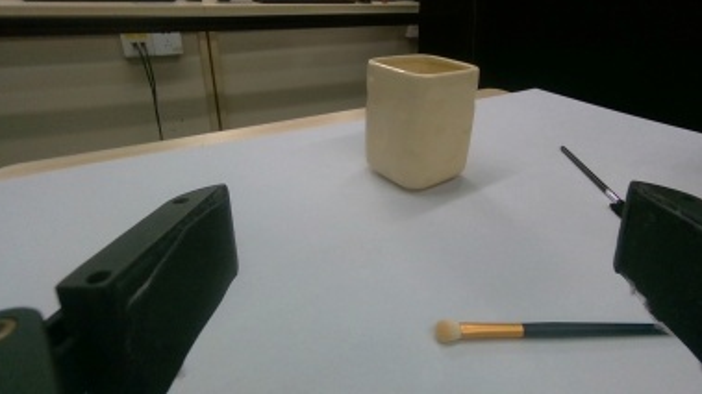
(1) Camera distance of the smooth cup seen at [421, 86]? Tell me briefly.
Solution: Roughly 0.326 metres.
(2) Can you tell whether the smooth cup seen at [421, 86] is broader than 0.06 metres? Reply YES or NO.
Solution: YES
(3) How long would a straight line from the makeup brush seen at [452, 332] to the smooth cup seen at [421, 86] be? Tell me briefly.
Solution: About 0.190 metres.
